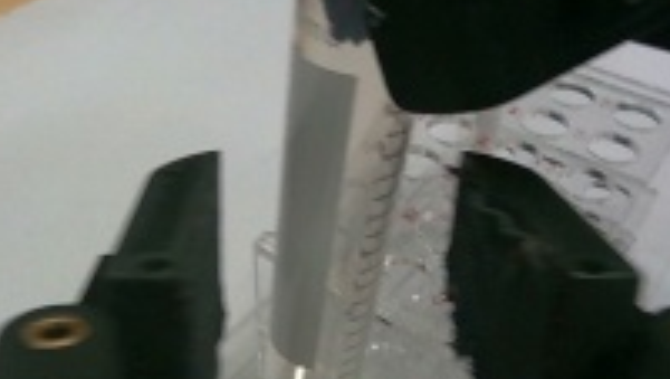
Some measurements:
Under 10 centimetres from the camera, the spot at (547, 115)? no
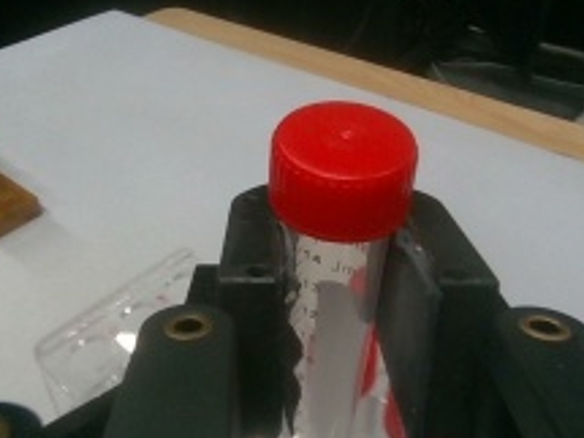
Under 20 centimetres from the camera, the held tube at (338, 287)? yes
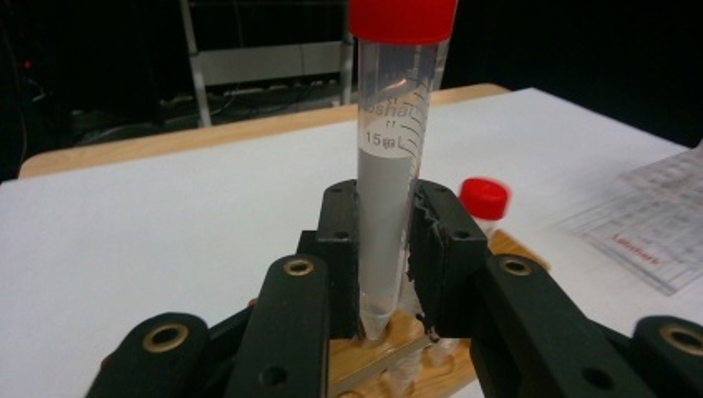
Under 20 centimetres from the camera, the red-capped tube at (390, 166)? yes
